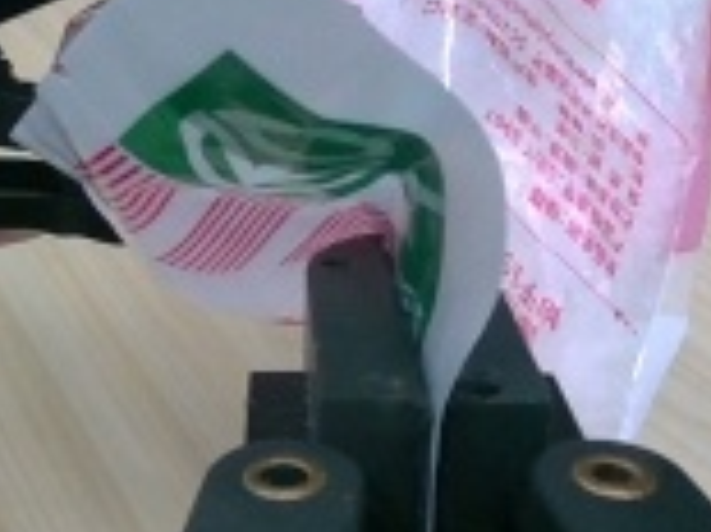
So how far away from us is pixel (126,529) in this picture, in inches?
11.7 in.
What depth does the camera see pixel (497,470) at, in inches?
3.2 in.
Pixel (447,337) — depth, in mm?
86 mm.
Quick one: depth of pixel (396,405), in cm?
8.0 cm.
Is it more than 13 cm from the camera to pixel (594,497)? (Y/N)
N.
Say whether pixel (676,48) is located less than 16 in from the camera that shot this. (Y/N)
Y.
